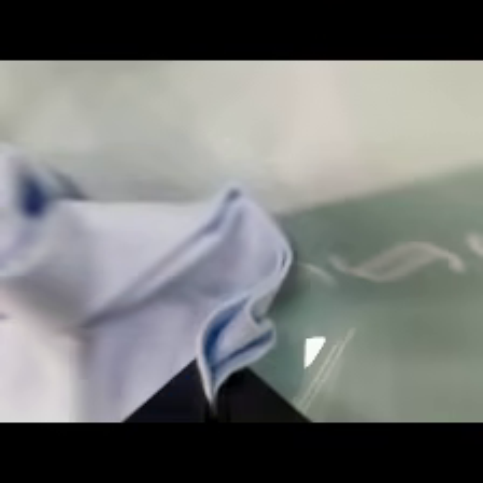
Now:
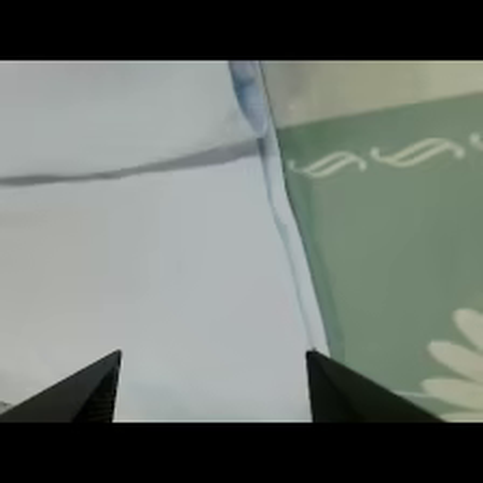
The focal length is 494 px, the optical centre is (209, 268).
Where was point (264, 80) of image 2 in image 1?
moved
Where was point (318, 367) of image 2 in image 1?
on the gripper
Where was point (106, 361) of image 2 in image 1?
on the gripper
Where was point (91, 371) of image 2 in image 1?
on the gripper
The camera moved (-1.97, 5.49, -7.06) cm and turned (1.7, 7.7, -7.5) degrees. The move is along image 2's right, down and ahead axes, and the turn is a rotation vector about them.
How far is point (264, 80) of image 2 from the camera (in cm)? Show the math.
Same point in image 1: it moved, so can't triangulate
Estimated depth: about 21.6 cm
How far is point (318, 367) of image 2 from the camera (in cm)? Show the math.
Same point in image 1: it moves with the camera, so can't triangulate
Estimated depth: about 18.0 cm
